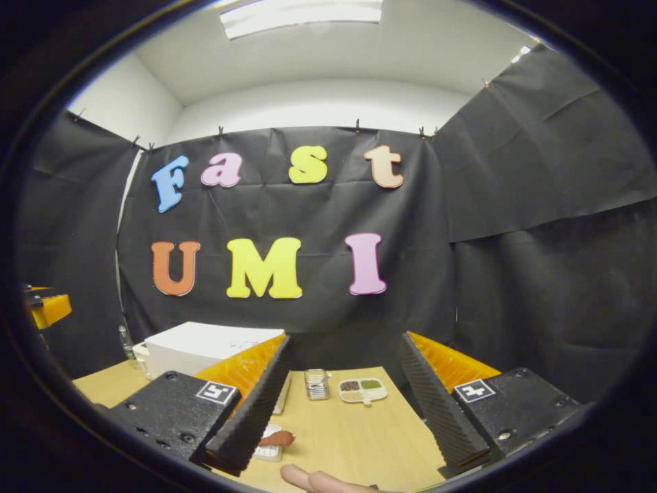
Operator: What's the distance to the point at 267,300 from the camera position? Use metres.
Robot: 0.935
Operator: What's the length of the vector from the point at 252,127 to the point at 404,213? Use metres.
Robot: 1.073
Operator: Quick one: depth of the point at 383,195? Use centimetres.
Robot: 104.4
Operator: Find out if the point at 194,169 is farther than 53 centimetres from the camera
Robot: Yes.
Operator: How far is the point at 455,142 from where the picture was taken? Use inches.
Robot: 33.9
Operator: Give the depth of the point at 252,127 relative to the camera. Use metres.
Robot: 1.122
